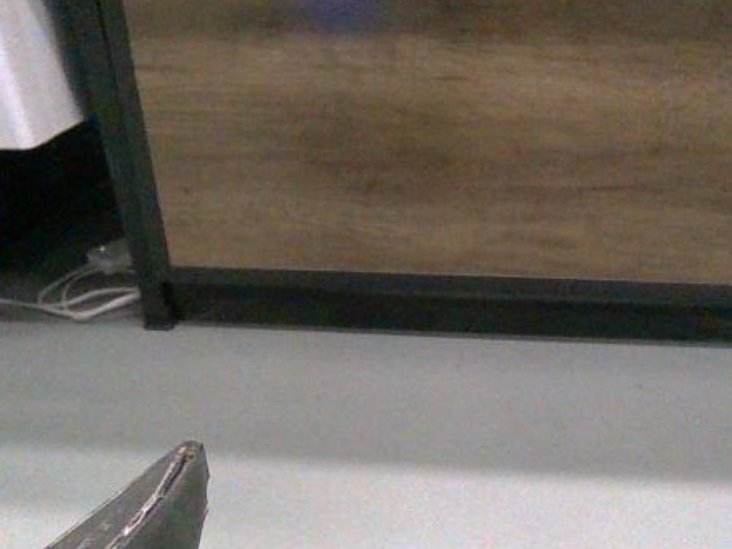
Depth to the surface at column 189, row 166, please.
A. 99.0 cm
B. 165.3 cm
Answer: A.
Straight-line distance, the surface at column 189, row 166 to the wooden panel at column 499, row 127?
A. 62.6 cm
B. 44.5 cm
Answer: B.
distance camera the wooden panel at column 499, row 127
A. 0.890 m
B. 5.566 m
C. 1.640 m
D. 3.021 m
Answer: A.
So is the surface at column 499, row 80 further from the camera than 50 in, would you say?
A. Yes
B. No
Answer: B.
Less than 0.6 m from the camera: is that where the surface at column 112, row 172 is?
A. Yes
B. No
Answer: B.
